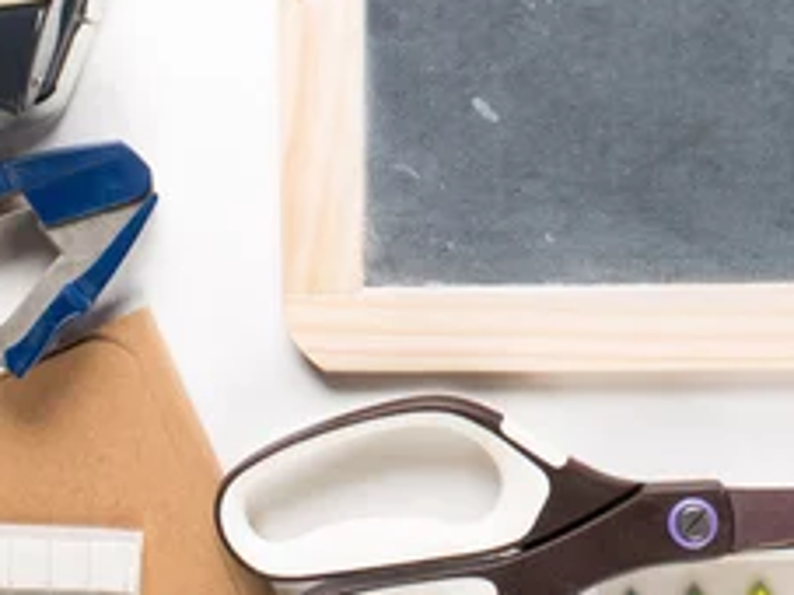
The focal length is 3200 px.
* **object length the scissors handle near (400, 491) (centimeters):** 9.2
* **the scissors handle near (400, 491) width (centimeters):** 3.6
